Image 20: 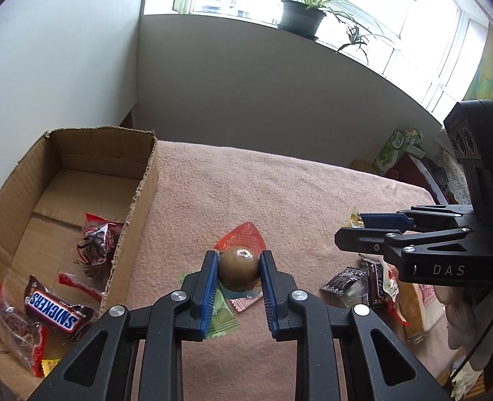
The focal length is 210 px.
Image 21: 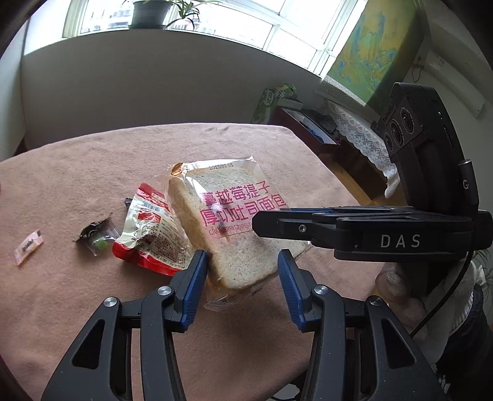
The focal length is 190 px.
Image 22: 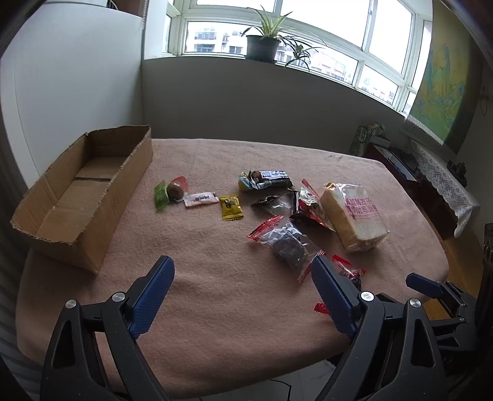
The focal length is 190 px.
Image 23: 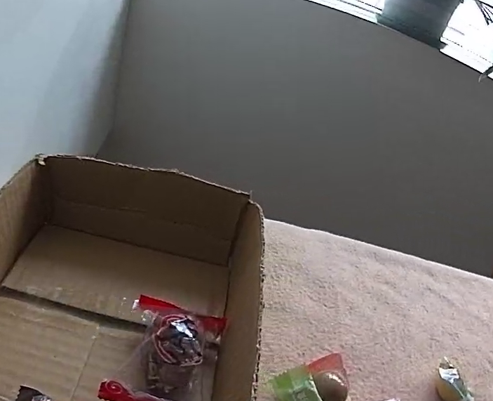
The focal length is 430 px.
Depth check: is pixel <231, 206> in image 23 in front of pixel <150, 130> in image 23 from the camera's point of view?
yes
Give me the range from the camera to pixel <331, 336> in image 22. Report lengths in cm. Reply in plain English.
The depth is 14.7 centimeters.
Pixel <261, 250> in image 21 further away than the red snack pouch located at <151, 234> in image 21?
no
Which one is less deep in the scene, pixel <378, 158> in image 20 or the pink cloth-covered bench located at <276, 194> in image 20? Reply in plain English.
The pink cloth-covered bench located at <276, 194> in image 20, it seems.
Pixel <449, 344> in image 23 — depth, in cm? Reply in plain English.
Close to 32.3 centimeters.
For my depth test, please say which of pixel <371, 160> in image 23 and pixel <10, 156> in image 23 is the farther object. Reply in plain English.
Pixel <371, 160> in image 23 lies farther out.
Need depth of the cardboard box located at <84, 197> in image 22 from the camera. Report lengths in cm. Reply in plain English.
That's 22.7 centimeters.
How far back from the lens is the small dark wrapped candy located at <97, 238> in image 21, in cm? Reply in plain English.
Around 13.6 centimeters.
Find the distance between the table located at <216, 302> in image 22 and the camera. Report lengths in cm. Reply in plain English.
That's 16.7 centimeters.
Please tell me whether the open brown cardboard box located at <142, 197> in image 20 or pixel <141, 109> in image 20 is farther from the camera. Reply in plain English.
Pixel <141, 109> in image 20 is further.
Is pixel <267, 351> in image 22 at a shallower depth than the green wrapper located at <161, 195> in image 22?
yes
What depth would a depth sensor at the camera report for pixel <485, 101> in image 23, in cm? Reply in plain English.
Close to 76.3 centimeters.
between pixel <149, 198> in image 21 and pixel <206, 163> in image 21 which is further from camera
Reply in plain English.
Pixel <149, 198> in image 21 is deeper.
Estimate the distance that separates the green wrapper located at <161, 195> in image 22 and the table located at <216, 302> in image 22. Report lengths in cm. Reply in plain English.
It's about 16.1 centimeters.
